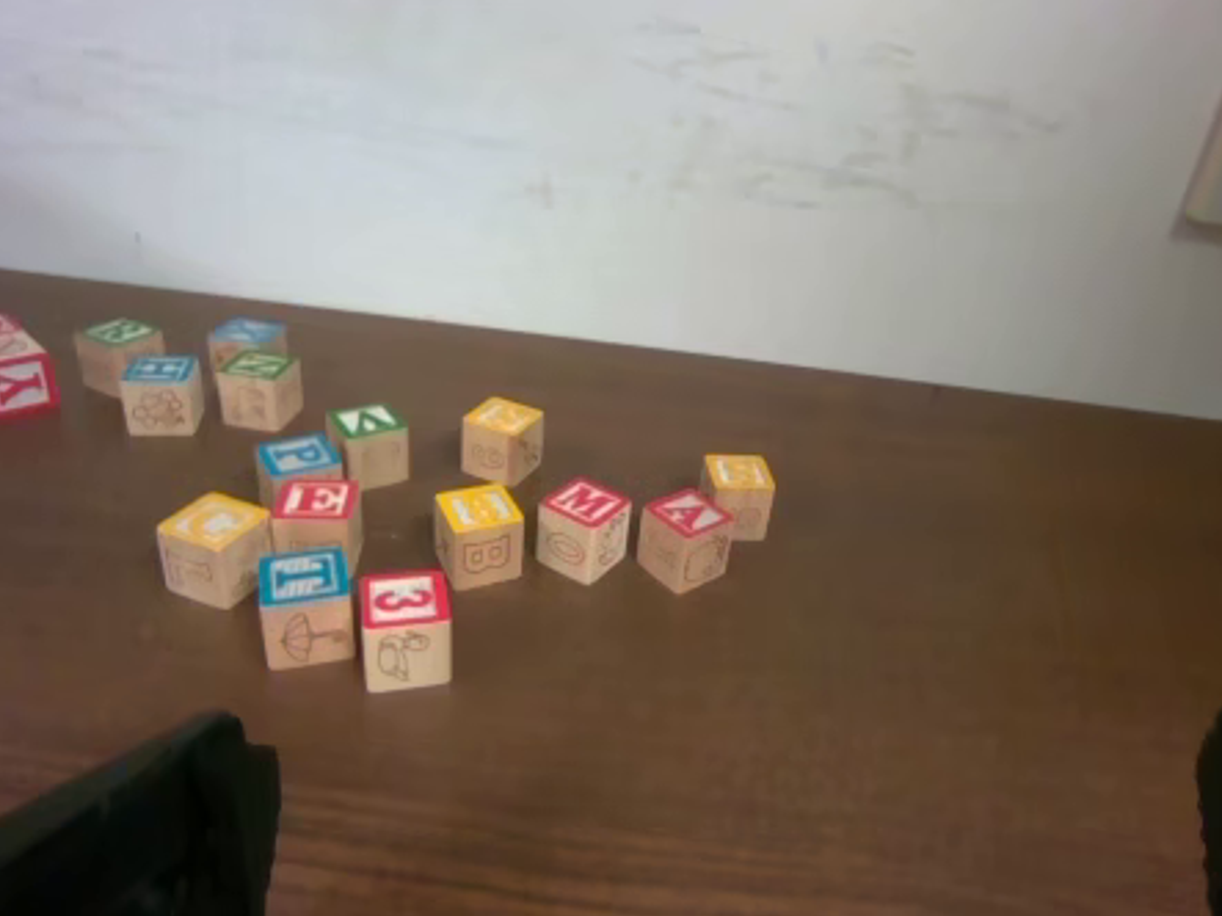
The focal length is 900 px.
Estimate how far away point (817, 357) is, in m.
0.637
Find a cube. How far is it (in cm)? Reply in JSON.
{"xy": [586, 511], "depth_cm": 39.2}
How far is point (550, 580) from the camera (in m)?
0.394
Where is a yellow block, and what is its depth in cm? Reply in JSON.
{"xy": [475, 509], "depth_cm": 38.2}
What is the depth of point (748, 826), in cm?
29.6
